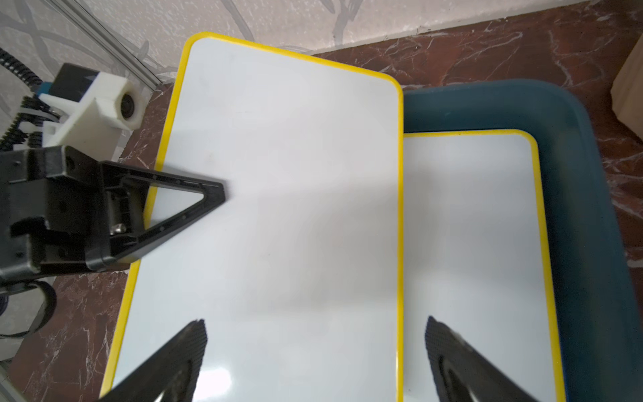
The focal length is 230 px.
For alignment with the shallow teal plastic storage box at (452, 113), how should the TCP move sideways and vertically in the tool frame?
Answer:
right: 16.1 cm, up: 5.6 cm
How far laterally do the gripper fingers have to travel to be aligned with the whiteboard at (476, 254)?
Answer:
right: 16.4 cm
How far in the gripper's pointing direction does the whiteboard at (476, 254) lie beyond the fingertips?
Answer:
12.1 cm
